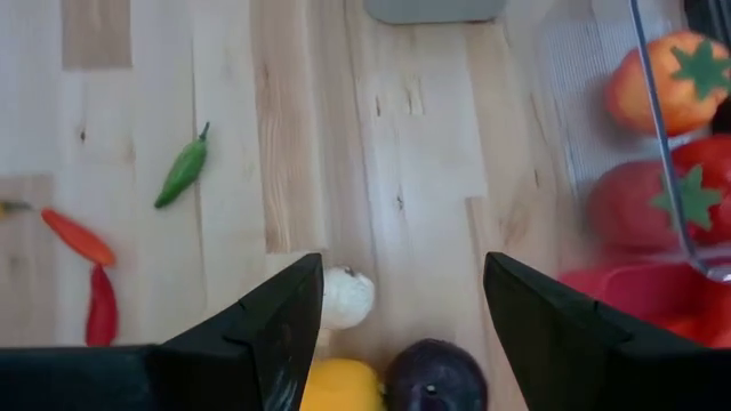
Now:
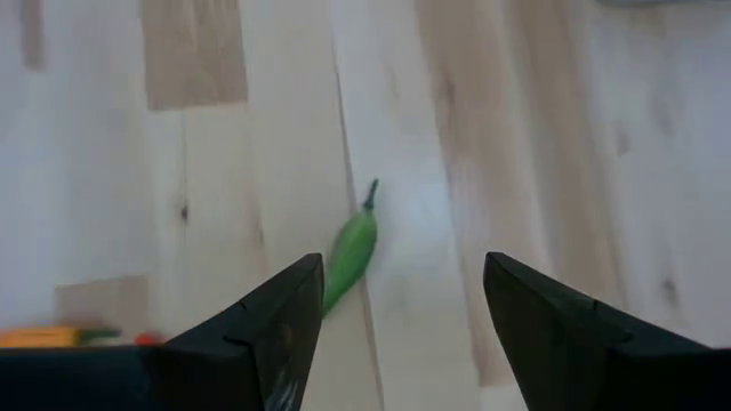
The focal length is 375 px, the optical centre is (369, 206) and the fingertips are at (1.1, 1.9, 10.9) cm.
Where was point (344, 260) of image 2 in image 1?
[183, 169]
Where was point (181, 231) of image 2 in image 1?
[79, 147]
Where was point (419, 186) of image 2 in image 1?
[239, 131]
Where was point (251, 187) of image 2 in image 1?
[128, 124]
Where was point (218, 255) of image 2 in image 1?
[103, 164]
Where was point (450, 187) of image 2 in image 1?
[260, 132]
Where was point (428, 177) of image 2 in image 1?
[245, 125]
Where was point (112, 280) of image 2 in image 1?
[28, 175]
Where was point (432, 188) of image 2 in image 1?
[247, 133]
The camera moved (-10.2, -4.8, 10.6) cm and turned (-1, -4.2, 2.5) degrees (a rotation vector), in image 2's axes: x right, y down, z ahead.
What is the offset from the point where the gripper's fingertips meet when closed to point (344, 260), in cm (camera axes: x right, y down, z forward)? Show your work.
In image 1: (183, 169)
Lens distortion: small
Without the rotation = (183, 169) rotated by (1, 4.2, -2.5) degrees = (214, 171)
Shift in x = 214 - 344 = -130 px
Pixels from centre = 214 - 369 = -155 px
Depth = (focal length * move right - pixels from centre * move ahead) / shift = (375 * (-10.2) - (-155) * 10.6) / (-130) = (-3825 - (-1643)) / (-130) = -2182 / (-130) = 16.8 cm
Right of the camera = (x - centre x) * depth / focal length = (344 - 369) * 16.8 / 375 = -1.1 cm
Down from the camera = (y - centre y) * depth / focal length = (260 - 206) * 16.8 / 375 = 2.4 cm
From the fingertips = (right, down, depth) - fingertips = (-1.1, 2.4, 16.8) - (1.1, 1.9, 10.9) = (-2.2, 0.5, 5.9) cm
If I closed now, would that point be between the fingertips? no
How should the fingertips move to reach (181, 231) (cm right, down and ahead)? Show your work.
In image 1: (79, 147)
Lens distortion: small
Without the rotation = (79, 147) rotated by (1, 4.2, -2.5) degrees = (118, 155)
Shift in y = 155 - 231 = -76 px
Pixels from centre = 155 - 206 = -51 px
Depth = (focal length * move down - pixels from centre * move ahead) / shift = (375 * (-4.8) - (-51) * 10.6) / (-76) = (-1800 - (-540.6)) / (-76) = -1259.4 / (-76) = 16.6 cm
Right of the camera = (x - centre x) * depth / focal length = (181 - 369) * 16.6 / 375 = -8.3 cm
Down from the camera = (y - centre y) * depth / focal length = (231 - 206) * 16.6 / 375 = 1.1 cm
From the fingertips = (right, down, depth) - fingertips = (-8.3, 1.1, 16.6) - (1.1, 1.9, 10.9) = (-9.4, -0.8, 5.7) cm
If I closed now, would that point be between the fingertips? no
